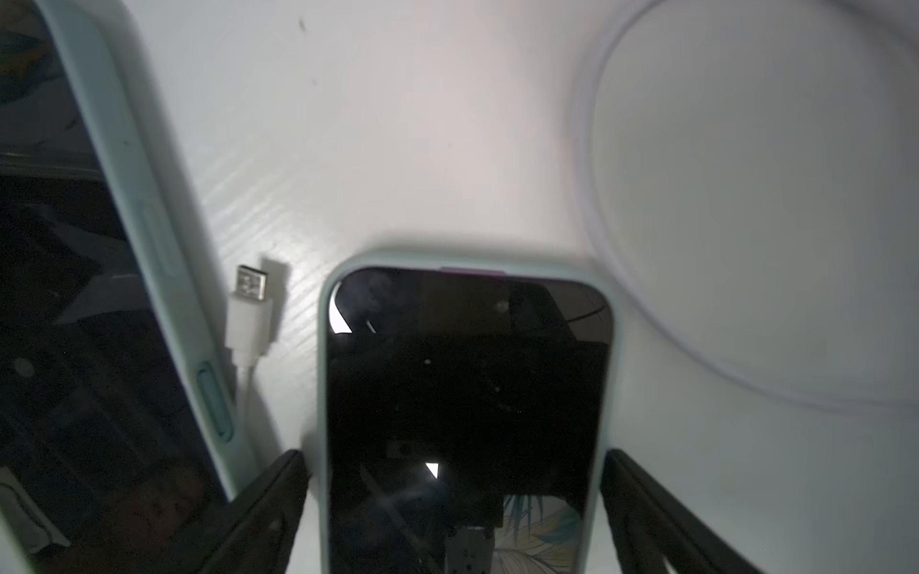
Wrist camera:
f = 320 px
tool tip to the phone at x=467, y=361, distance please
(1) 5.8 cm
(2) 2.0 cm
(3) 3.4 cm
(3)
